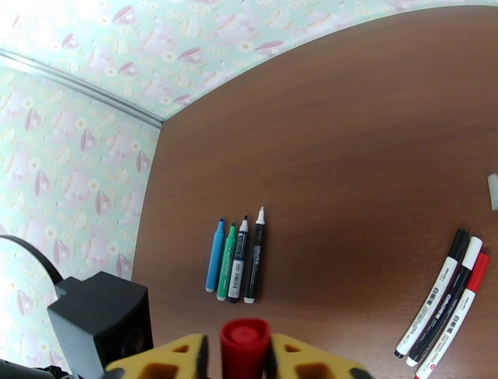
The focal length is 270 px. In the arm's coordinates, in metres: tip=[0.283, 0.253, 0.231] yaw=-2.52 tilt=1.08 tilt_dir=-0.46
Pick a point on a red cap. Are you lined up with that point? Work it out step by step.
Red cap: at (244, 337)
Spot straight below the gripper: (248, 340)
Gap right in the picture ≈ 0.010 m
Gap up in the picture ≈ 0.003 m
Picture right, in the arm's axes = (cos(yaw), sin(yaw)) = (cos(-2.52), sin(-2.52)) = (-0.813, -0.582)
Picture up, in the arm's axes = (-sin(yaw), cos(yaw)) = (0.582, -0.813)
Move = gap right · picture right + gap up · picture up = 0.010 · (-0.813, -0.582) + 0.003 · (0.582, -0.813) = (-0.006, -0.008) m
New position = tip + move = (0.283, 0.253) + (-0.006, -0.008) = (0.277, 0.245) m
Distance to move = √((-0.006)² + (-0.008)²) = 0.010 m
Lined up (within 0.02 m)? 0.010 < 0.02, so yes
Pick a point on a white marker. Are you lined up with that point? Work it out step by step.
White marker: at (460, 240)
Spot straight below the gripper: (248, 340)
Gap right in the picture ≈ 0.107 m
Gap up in the picture ≈ 0.055 m
Picture right, in the arm's axes = (cos(yaw), sin(yaw)) = (cos(-2.52), sin(-2.52)) = (-0.813, -0.582)
Picture up, in the arm's axes = (-sin(yaw), cos(yaw)) = (0.582, -0.813)
Move = gap right · picture right + gap up · picture up = 0.107 · (-0.813, -0.582) + 0.055 · (0.582, -0.813) = (-0.055, -0.107) m
New position = tip + move = (0.283, 0.253) + (-0.055, -0.107) = (0.228, 0.146) m
Distance to move = √((-0.055)² + (-0.107)²) = 0.120 m
Lined up (within 0.02 m)? 0.120 ≥ 0.02, so no
